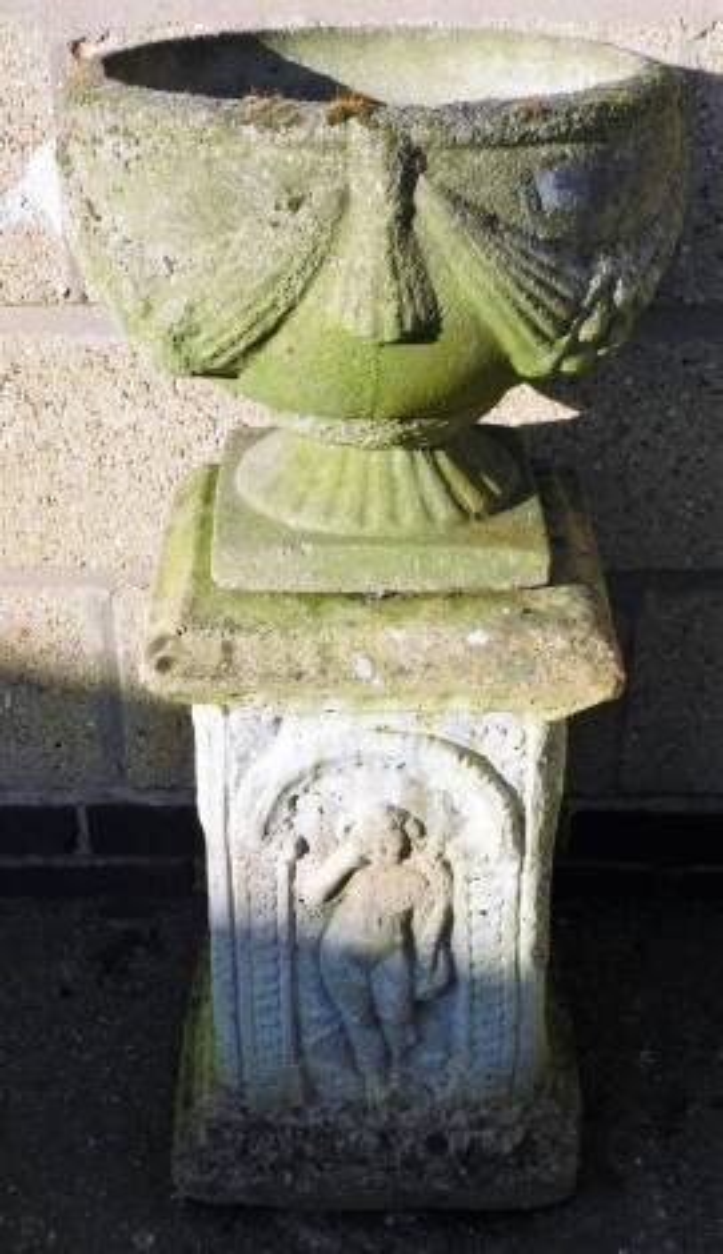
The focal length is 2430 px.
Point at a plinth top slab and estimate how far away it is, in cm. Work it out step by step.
Location: (380, 633)
Edge pixels: (150, 622), (614, 644)
Size in pixels = √((614 - 150)² + (644 - 622)²) = 465 px
Actual size ≈ 29.1 cm
Distance = focal length · actual size / size in pixels = 2430 · 29.1 / 465 = 152.1 cm
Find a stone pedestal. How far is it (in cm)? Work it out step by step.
Location: (377, 876)
Edge pixels: (377, 1201), (382, 598)
Size in pixels = √((382 - 377)² + (1201 - 598)²) = 603 px
Actual size ≈ 40.5 cm
Distance = focal length · actual size / size in pixels = 2430 · 40.5 / 603 = 163.2 cm
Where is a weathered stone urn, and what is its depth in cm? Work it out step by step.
Location: (374, 566)
Edge pixels: (374, 30), (382, 1199)
Size in pixels = √((382 - 374)² + (1199 - 30)²) = 1169 px
Actual size ≈ 74.8 cm
Distance = focal length · actual size / size in pixels = 2430 · 74.8 / 1169 = 155.5 cm
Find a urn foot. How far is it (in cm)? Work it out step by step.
Location: (377, 516)
Edge pixels: (214, 513), (542, 518)
Size in pixels = √((542 - 214)² + (518 - 513)²) = 328 px
Actual size ≈ 21.2 cm
Distance = focal length · actual size / size in pixels = 2430 · 21.2 / 328 = 157.1 cm
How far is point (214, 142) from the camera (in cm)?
136.0
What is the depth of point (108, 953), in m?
1.999
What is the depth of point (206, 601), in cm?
155.9
